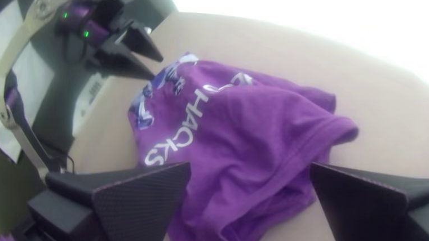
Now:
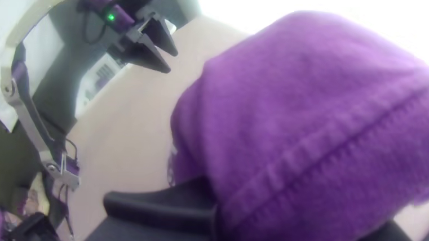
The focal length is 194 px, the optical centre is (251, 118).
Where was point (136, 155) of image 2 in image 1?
[120, 153]
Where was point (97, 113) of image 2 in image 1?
[90, 126]
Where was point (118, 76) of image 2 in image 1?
[104, 89]
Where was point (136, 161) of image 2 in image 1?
[120, 159]
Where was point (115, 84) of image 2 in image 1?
[102, 96]
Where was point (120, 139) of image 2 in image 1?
[107, 143]
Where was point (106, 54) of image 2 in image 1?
[95, 73]
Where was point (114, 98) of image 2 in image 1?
[102, 108]
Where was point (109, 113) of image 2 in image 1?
[99, 122]
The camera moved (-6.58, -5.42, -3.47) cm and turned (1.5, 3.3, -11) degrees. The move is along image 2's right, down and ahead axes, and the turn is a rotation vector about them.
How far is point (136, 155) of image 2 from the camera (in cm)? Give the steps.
Same point in image 1: (120, 153)
Lens distortion: too large to triangulate
Estimated depth ≈ 36.3 cm
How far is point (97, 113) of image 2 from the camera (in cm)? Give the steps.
Same point in image 1: (90, 126)
Lens distortion: too large to triangulate
Estimated depth ≈ 50.4 cm
